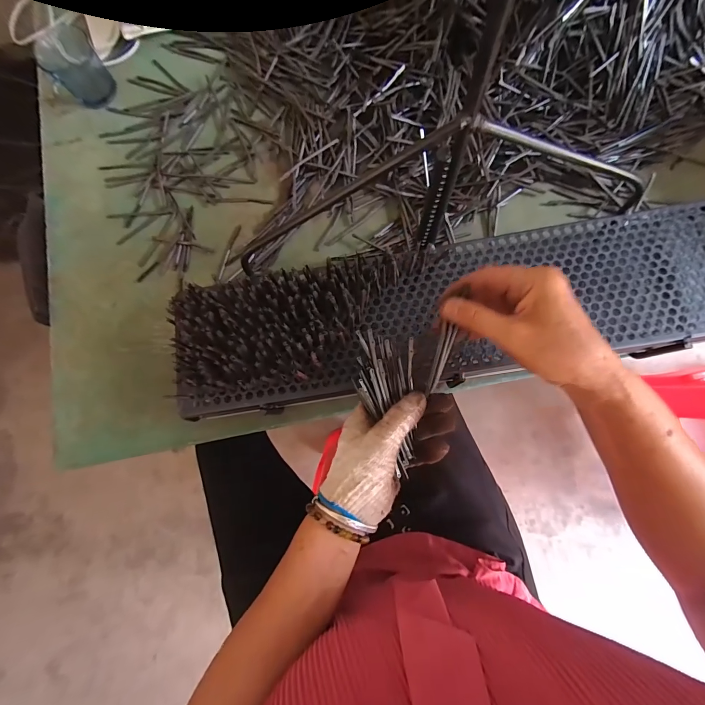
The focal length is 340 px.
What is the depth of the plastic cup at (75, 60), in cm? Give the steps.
Opposite edges: (50, 29), (99, 108)
Actual size ≈ 13.7 cm
Apparent size = √((99 − 50)² + (108 − 29)²) = 93 px
Depth = focal length × actual size ÷ apparent size = 340 × 13.7 ÷ 93 = 50.1 cm
